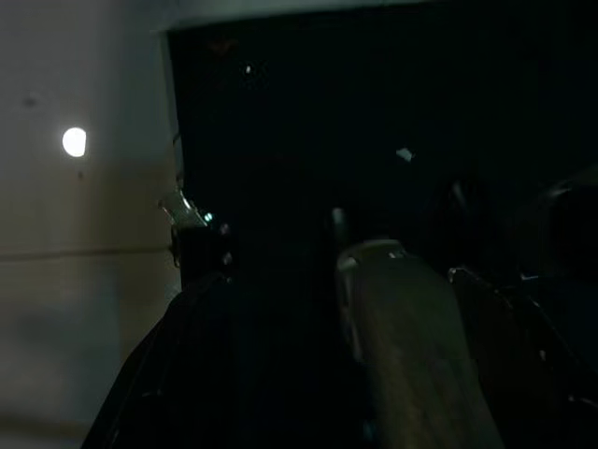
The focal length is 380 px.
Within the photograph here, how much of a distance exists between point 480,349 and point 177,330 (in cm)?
7.0

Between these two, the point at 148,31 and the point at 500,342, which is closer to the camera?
the point at 500,342

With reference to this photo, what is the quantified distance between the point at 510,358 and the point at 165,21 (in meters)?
0.714

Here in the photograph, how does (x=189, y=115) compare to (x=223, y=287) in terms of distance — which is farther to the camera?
(x=189, y=115)

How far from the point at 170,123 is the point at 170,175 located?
0.285 ft

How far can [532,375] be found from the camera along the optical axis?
0.239ft

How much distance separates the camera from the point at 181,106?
0.626m

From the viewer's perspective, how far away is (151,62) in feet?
2.078

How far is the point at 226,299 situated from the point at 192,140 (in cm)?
57.1

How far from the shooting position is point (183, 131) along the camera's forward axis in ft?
2.055

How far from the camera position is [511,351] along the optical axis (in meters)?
0.080

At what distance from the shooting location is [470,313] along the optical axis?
0.098 meters

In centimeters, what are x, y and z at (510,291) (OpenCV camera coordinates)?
(4.7, 1.5, 8.7)

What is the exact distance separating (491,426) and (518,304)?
1.05 inches

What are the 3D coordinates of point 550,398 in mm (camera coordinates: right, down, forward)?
(44, 31, 68)

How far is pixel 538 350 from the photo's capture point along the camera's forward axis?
73 millimetres

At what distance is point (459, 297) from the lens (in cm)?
10.4

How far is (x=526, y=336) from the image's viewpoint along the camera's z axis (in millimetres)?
76

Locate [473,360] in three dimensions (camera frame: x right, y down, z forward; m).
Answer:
(0.042, 0.034, 0.096)

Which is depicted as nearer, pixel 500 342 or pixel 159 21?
pixel 500 342
